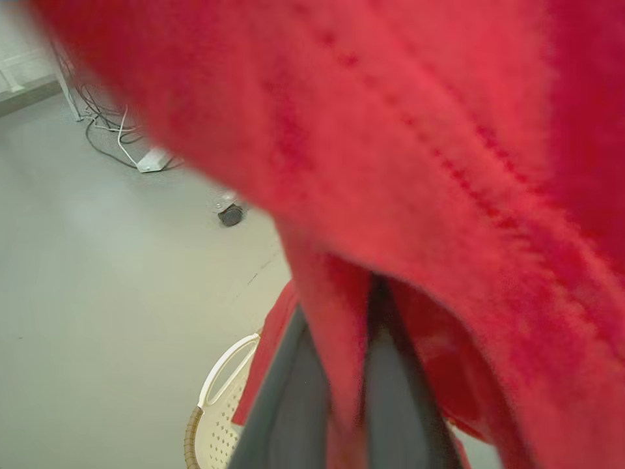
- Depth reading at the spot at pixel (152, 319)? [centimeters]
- 73.6 cm.
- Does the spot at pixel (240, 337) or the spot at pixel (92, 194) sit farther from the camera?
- The spot at pixel (92, 194).
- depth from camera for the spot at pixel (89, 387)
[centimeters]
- 64.2 cm.
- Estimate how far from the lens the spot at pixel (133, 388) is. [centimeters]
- 62.5 cm.
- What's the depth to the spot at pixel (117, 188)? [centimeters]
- 117.6 cm.
